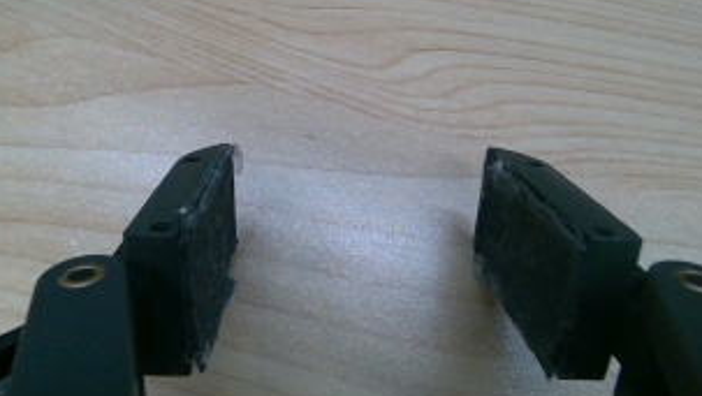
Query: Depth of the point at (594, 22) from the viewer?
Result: Roughly 14.4 cm
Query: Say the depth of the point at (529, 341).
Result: Roughly 8.2 cm
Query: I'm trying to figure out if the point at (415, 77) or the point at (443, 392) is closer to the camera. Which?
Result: The point at (443, 392)
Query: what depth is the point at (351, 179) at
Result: Roughly 11.7 cm
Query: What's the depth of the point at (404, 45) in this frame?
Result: Roughly 13.6 cm
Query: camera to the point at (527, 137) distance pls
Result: Roughly 12.6 cm
